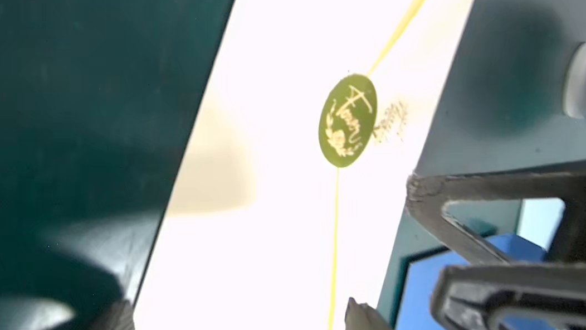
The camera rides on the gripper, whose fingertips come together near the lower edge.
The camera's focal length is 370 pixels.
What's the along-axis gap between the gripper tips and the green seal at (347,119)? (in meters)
0.05
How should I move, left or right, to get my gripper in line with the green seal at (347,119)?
right
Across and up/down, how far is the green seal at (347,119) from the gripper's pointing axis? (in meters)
right 0.04, then up 0.03
